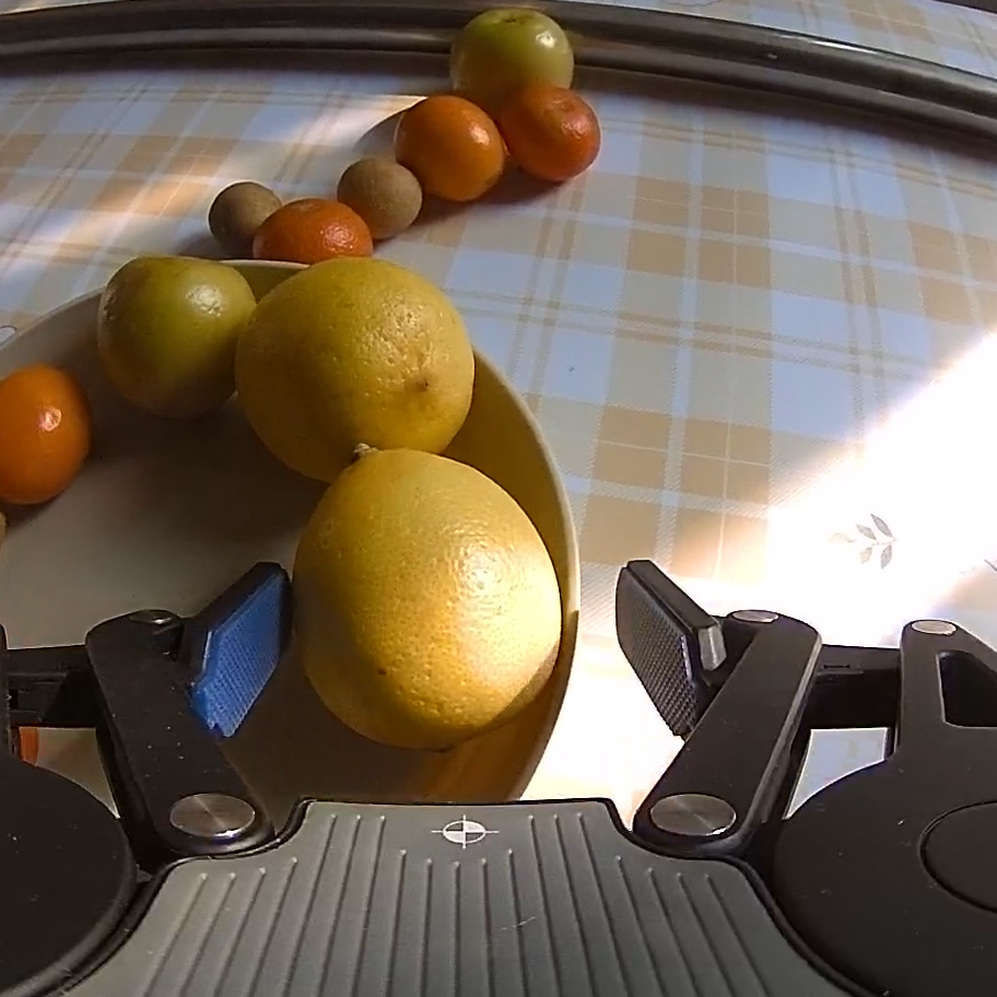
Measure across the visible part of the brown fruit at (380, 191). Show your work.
Physical span ≈ 2.9 cm
Edge pixels: (354, 163), (411, 224)
Apparent span = √((411 - 354)² + (224 - 163)²) = 83 px
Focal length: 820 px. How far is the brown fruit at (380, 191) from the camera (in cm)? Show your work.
Depth = focal length × physical span / apparent span = 820 × 2.9 / 83 = 28.7 cm
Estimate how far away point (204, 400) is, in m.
0.209
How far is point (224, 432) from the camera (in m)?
0.227
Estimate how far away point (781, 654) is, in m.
0.084
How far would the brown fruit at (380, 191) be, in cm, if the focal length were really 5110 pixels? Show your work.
Depth = focal length × physical span / apparent span = 5110 × 2.9 / 83 = 178.5 cm
